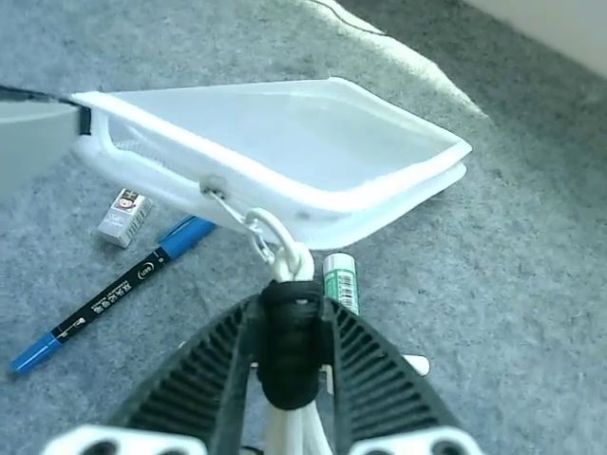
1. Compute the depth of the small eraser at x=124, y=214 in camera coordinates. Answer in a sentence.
From the lens, the small eraser at x=124, y=214 is about 0.269 m away.
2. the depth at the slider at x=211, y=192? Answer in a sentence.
The depth of the slider at x=211, y=192 is 0.163 m.
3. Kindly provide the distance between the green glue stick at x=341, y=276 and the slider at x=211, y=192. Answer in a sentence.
The vector from the green glue stick at x=341, y=276 to the slider at x=211, y=192 has a length of 0.116 m.
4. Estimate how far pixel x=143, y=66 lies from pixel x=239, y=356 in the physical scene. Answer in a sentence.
The distance of pixel x=239, y=356 from pixel x=143, y=66 is about 0.316 m.
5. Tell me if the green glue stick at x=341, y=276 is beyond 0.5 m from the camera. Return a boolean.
false
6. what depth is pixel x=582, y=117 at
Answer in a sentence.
In camera coordinates, pixel x=582, y=117 has a depth of 0.337 m.
